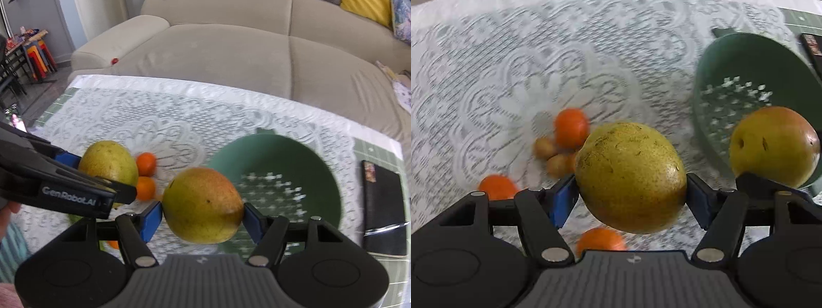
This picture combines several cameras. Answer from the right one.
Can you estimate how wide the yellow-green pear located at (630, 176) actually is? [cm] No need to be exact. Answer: 5
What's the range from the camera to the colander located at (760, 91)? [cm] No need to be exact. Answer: 35
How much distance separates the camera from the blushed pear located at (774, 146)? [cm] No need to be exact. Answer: 15
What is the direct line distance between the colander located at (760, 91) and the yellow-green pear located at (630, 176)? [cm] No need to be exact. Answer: 31
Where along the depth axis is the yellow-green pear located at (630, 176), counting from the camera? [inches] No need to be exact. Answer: 5
